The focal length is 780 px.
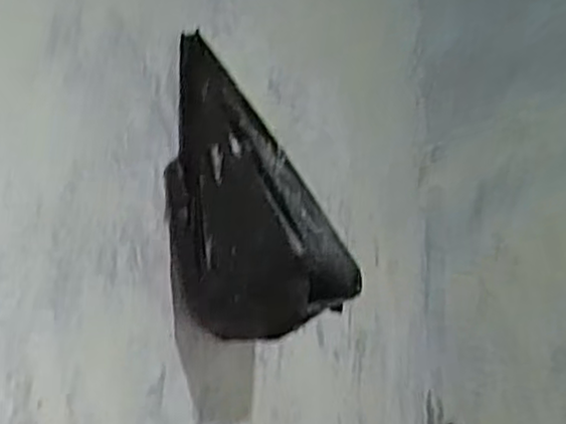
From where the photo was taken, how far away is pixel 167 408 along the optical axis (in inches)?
22.36

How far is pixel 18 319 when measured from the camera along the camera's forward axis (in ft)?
1.458

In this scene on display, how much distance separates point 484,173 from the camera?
1101 mm

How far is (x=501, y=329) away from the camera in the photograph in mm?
1095

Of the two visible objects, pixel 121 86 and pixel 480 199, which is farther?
pixel 480 199

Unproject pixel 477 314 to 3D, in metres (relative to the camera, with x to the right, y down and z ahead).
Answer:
(0.273, 0.145, 1.107)

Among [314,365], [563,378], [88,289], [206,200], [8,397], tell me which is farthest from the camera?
[563,378]

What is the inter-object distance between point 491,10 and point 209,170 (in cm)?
70.7

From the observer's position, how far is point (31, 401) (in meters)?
0.452

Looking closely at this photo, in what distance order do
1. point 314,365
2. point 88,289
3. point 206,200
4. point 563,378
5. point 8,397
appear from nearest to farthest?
point 8,397
point 88,289
point 206,200
point 314,365
point 563,378

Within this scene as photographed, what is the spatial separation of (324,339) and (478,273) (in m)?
0.373

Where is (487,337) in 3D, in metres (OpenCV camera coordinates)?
(0.286, 0.176, 1.101)

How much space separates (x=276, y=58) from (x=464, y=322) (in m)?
0.542

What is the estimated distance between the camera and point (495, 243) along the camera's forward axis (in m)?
1.098

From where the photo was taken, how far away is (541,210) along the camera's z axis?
107.0 cm

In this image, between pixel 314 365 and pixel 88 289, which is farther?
pixel 314 365

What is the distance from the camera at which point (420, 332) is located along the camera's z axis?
1085mm

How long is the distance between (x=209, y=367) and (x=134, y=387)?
3.71 inches

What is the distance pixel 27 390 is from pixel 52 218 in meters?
0.102

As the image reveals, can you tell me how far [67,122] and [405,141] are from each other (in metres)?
0.664

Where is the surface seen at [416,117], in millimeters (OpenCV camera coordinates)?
(191, -135, 1119)

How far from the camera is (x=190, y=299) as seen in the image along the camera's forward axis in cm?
57.8

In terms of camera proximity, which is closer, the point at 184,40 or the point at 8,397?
the point at 8,397
